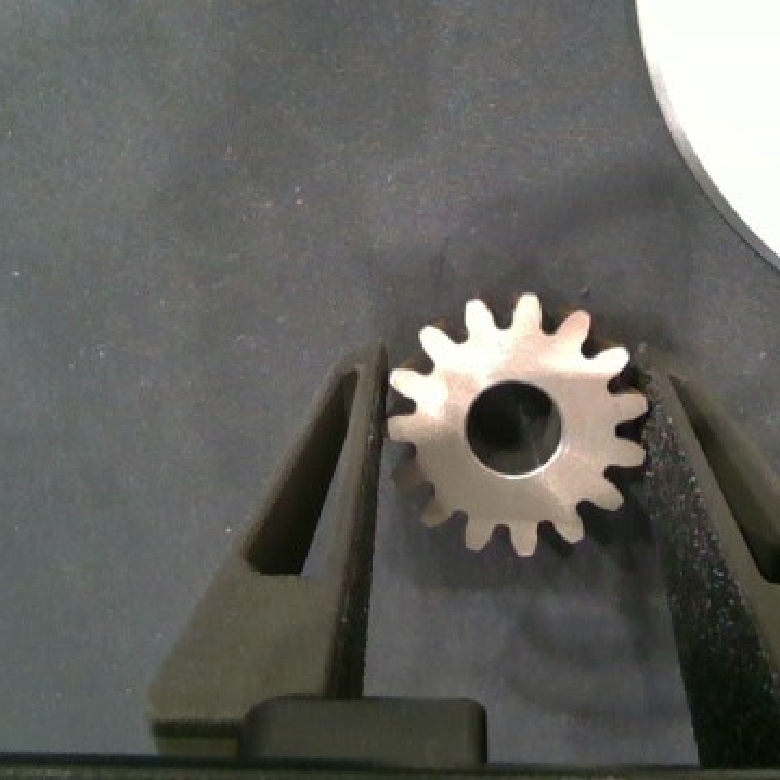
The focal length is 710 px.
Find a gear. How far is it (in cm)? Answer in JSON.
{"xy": [518, 414], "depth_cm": 12.8}
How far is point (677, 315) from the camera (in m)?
0.132
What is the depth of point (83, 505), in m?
0.143
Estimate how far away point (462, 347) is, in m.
0.119
